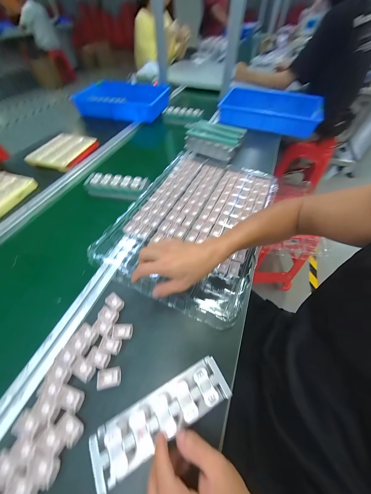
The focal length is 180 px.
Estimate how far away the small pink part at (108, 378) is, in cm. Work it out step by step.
Endpoints: (97, 378), (121, 378)
Real size: about 4.0 cm
Apparent size = 121 - 97 = 24 px
Distance from the camera = focal length * real size / apparent size = 180 * 4.0 / 24 = 30.0 cm
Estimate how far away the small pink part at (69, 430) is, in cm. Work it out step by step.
Endpoints: (79, 419), (63, 441)
Real size: about 3.9 cm
Apparent size = sqrt((79 - 63)^2 + (441 - 419)^2) = 27 px
Distance from the camera = focal length * real size / apparent size = 180 * 3.9 / 27 = 26.0 cm
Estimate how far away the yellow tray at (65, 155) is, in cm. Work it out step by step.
Endpoints: (24, 160), (98, 142)
Real size: about 29.7 cm
Apparent size = sqrt((98 - 24)^2 + (160 - 142)^2) = 76 px
Distance from the camera = focal length * real size / apparent size = 180 * 29.7 / 76 = 70.3 cm
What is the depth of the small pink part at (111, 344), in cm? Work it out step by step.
Endpoints: (99, 343), (120, 348)
Real size: about 3.8 cm
Apparent size = sqrt((120 - 99)^2 + (348 - 343)^2) = 22 px
Distance from the camera = focal length * real size / apparent size = 180 * 3.8 / 22 = 31.1 cm
